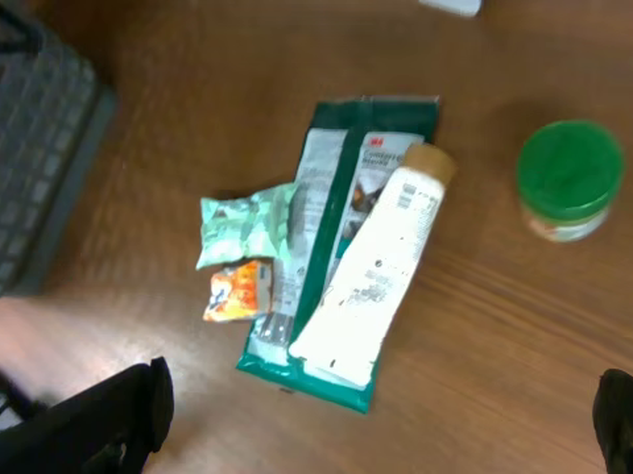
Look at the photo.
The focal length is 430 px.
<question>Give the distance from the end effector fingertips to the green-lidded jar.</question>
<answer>About 24.9 cm from the green-lidded jar.</answer>
